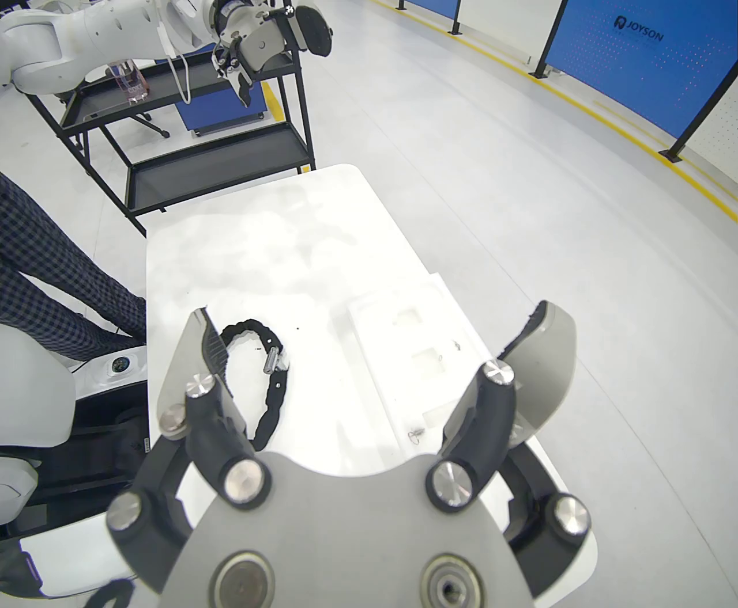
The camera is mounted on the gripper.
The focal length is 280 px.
How far away does pixel x=281, y=130 sit from the point where this was shot? Roughly is fine.
=> 48 inches
How far away does pixel x=252, y=368 sit from the point where this was shot? Roughly is fine.
=> 20 inches
How far away does pixel x=387, y=455 sit from the point where this was shot? Roughly is fine.
=> 17 inches
How far away does pixel x=238, y=175 sit from the point where this was shot? Roughly is fine.
=> 42 inches
